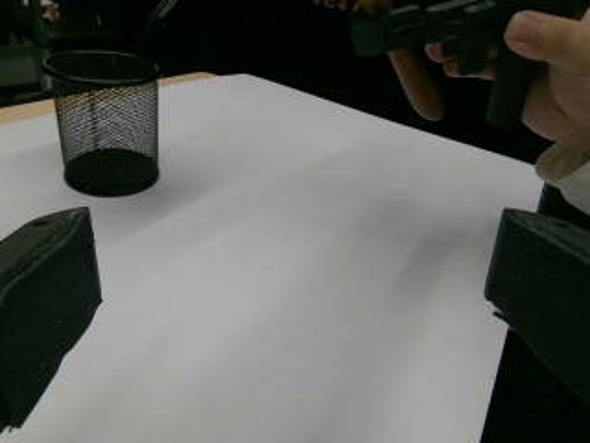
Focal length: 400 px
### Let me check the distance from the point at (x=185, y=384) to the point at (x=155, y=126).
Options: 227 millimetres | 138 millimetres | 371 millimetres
227 millimetres

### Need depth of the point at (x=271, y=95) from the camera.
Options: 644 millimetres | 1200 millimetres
644 millimetres

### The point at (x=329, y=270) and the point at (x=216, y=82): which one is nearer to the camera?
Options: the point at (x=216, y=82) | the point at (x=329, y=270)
the point at (x=329, y=270)

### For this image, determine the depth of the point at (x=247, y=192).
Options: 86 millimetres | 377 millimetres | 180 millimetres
377 millimetres

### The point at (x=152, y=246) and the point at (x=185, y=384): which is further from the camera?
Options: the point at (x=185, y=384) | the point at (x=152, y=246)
the point at (x=152, y=246)

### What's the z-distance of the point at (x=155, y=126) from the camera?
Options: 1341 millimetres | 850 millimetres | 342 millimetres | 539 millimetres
342 millimetres

